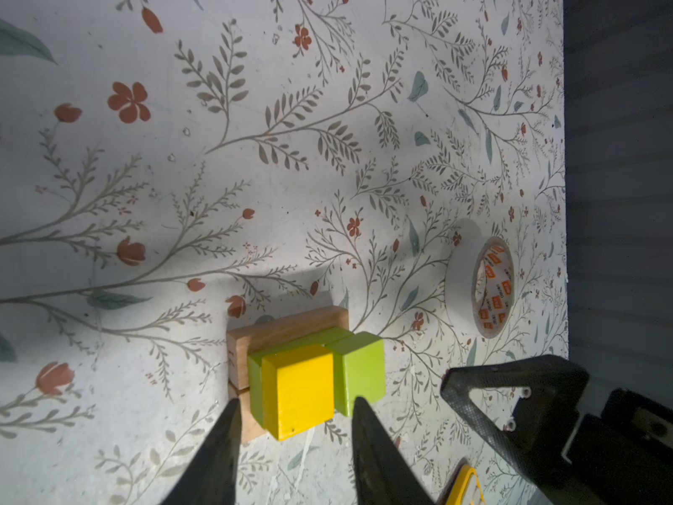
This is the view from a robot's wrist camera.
Input: If I nudge the tape roll horizontally to decrease its separation from the gripper, does it move left or right?
Output: Left
Input: Pushing the tape roll rightward: does that bring it nearer the image centre?
Output: No
Input: If the tape roll were perfectly sharp in this shot, would any blur on the yellow cube near (297, 372) come from it being in front of the focus or behind the focus?
Output: In front of the focus
Input: Someone ordered these by distance from the lens, farthest first: the tape roll, then the yellow cube near (297, 372). Is that wrong or correct?
Output: Correct
